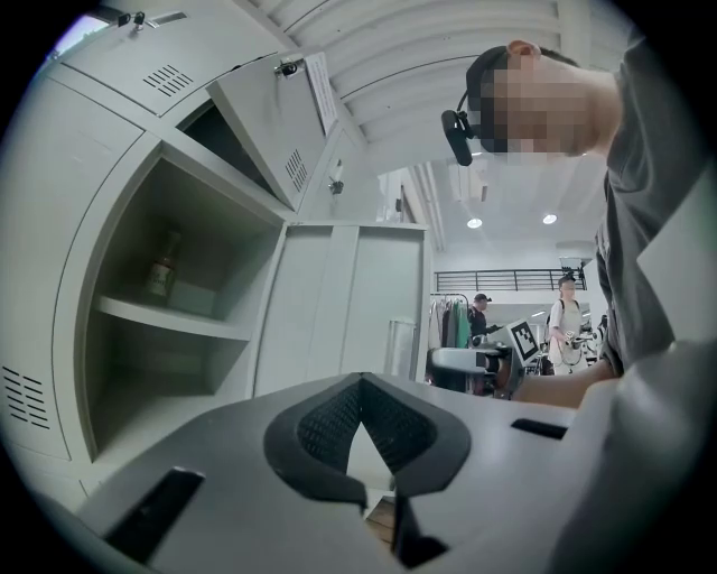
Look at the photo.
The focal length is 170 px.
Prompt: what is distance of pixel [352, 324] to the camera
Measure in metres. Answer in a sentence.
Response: Pixel [352, 324] sits 0.240 metres from the camera.

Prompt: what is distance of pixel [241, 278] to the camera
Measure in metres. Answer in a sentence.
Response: Pixel [241, 278] sits 0.378 metres from the camera.

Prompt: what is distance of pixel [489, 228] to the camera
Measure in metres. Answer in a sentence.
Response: Pixel [489, 228] sits 4.569 metres from the camera.

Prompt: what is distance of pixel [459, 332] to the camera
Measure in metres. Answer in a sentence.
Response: Pixel [459, 332] sits 1.694 metres from the camera.

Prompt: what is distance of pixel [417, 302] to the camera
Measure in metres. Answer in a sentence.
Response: Pixel [417, 302] sits 0.229 metres from the camera.

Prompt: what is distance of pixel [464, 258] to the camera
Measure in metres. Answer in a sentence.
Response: Pixel [464, 258] sits 5.691 metres from the camera.

